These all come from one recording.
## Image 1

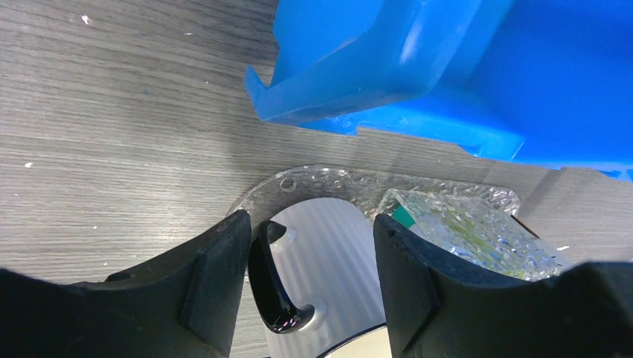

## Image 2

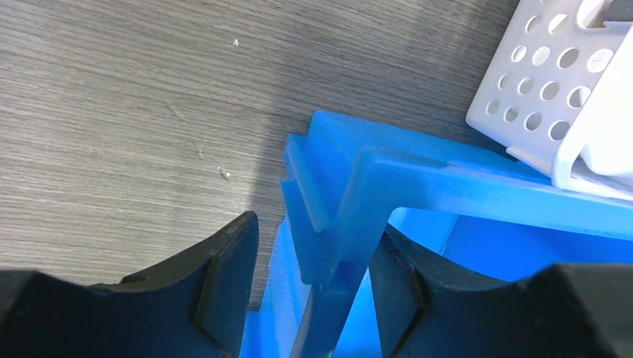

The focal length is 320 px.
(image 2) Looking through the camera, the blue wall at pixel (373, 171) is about eight centimetres away.
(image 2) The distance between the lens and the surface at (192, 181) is eighteen centimetres.
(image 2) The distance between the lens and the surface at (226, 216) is twenty centimetres.
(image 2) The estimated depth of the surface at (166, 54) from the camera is fifteen centimetres.
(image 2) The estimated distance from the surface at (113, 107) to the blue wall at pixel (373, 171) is fourteen centimetres.
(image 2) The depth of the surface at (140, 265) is twenty centimetres.
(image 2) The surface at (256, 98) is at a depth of seventeen centimetres.
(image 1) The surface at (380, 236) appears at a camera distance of thirteen centimetres.
